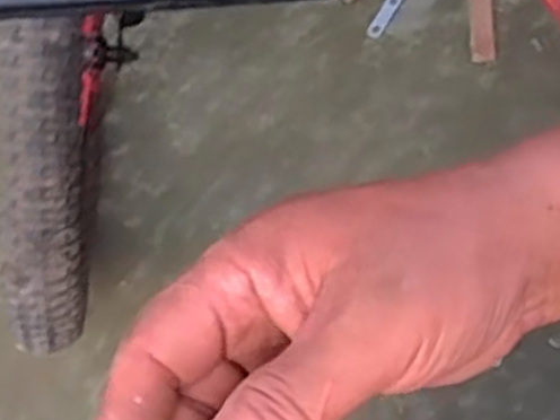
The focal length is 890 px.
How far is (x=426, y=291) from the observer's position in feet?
0.749

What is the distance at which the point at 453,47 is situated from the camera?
1004mm

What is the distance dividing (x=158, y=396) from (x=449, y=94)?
0.787 m

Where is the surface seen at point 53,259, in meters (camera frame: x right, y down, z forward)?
(-0.144, 0.032, 0.613)

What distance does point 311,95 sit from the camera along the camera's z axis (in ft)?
3.333

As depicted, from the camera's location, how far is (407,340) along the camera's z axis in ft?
0.751

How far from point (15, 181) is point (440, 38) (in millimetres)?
584

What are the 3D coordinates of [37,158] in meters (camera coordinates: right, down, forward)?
(-0.143, -0.031, 0.571)

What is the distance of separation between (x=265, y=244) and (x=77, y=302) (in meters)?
0.438

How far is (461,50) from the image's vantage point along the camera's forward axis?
100.1 cm

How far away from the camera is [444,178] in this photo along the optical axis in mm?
254

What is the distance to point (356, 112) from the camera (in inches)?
39.57

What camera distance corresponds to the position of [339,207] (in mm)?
249

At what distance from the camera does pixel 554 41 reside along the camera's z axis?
97.3 cm

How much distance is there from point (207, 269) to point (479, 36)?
31.97 inches

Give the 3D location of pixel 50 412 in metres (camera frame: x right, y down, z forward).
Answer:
(-0.219, 0.200, 0.919)
